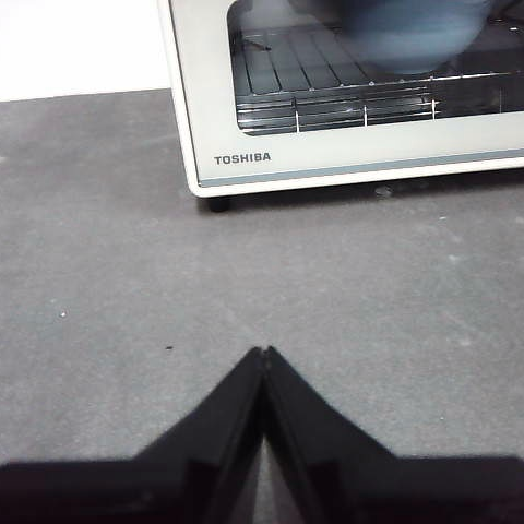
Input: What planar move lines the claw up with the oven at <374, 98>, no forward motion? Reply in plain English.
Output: The move is 7.8 cm to the right and 5.7 cm up.
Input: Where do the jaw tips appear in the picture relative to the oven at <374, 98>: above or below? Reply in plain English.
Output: In the picture, the jaw tips are below the oven at <374, 98>.
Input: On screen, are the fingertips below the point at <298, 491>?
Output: No.
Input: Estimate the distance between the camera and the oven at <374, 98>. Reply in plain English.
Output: 35.1 cm.
